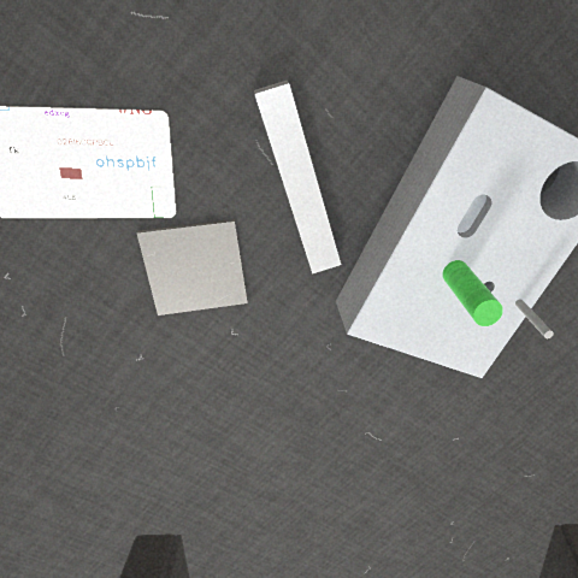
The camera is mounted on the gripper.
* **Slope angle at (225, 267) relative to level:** 0°
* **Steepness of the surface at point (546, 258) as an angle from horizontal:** 0°
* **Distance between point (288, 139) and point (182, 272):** 9.5 cm
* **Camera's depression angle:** 61°
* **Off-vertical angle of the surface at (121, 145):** 90°
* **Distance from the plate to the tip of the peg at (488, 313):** 4.2 cm
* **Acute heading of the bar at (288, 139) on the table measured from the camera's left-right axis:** 73°
